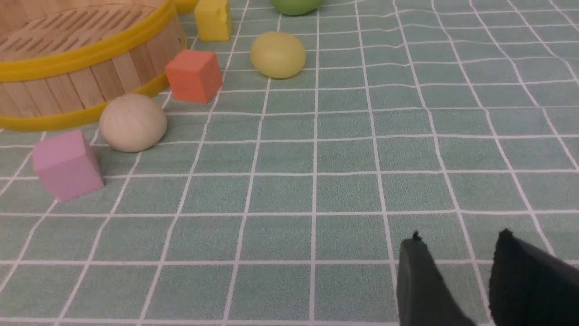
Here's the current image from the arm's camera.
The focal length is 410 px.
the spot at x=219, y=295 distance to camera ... 0.243 m
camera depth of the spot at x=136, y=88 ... 0.383 m
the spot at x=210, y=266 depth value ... 0.258 m
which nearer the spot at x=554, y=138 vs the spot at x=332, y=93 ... the spot at x=554, y=138
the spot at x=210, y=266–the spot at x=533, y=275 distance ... 0.203 m
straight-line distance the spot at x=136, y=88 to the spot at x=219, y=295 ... 0.230 m
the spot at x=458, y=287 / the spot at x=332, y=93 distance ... 0.212 m
